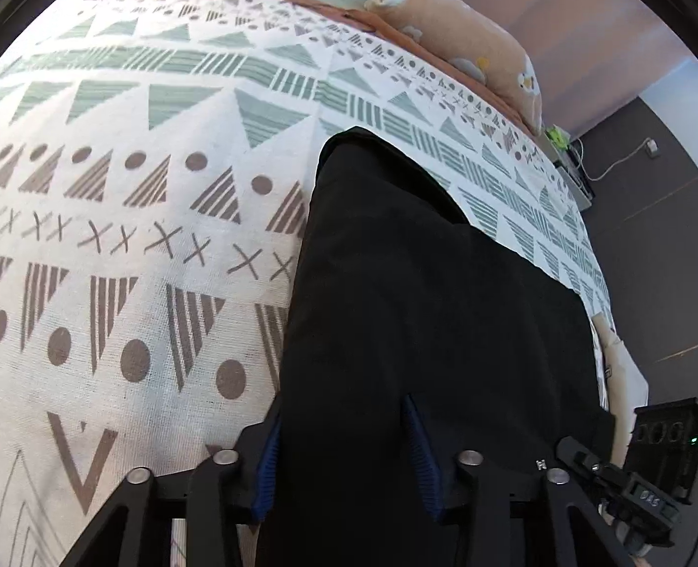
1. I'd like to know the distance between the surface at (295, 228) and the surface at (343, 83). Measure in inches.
~9.3in
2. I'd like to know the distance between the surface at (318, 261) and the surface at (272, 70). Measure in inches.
~9.6in
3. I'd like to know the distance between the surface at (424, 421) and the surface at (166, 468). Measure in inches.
~4.1in
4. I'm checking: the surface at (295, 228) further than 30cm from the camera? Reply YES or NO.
NO
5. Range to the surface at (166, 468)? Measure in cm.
~8.8cm
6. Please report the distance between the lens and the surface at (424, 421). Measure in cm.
~9.1cm
